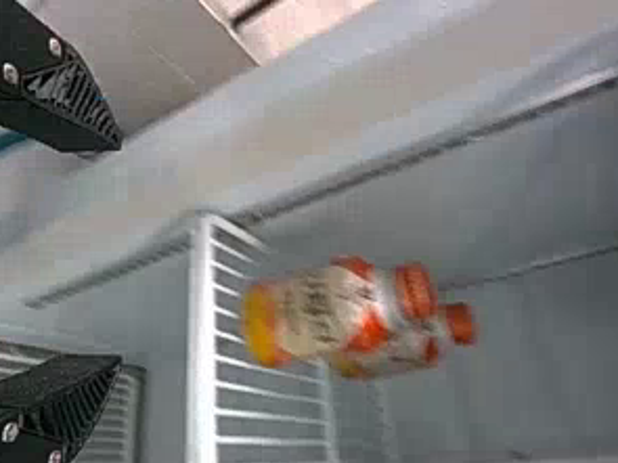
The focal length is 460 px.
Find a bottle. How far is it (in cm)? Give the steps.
Pixel: (323, 311)
Endpoints: (244, 323), (434, 292)
Size in pixels = √((434 − 244)² + (323 − 292)²) = 193 px
Actual size ≈ 12.9 cm
Distance = focal length × actual size ÷ size in pixels = 460 × 12.9 ÷ 193 = 30.7 cm
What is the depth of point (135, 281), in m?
0.466
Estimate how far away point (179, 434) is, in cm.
75.4
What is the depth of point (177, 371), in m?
0.798
